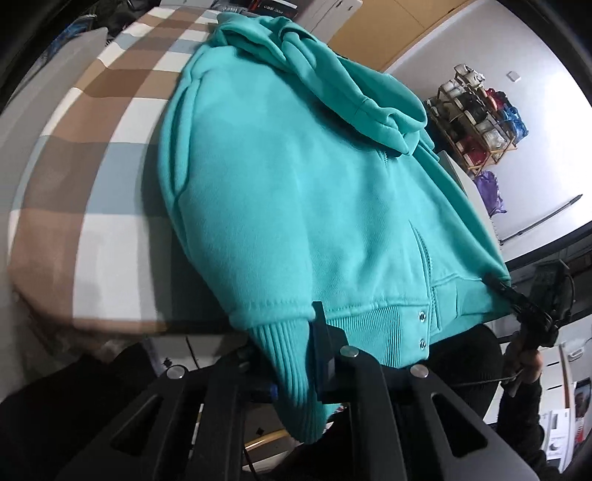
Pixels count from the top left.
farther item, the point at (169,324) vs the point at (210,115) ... The point at (210,115).
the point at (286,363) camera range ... 0.077 metres.
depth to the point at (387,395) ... 0.054 metres.
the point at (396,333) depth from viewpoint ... 0.145 metres.
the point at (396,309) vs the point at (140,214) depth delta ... 0.040 metres.
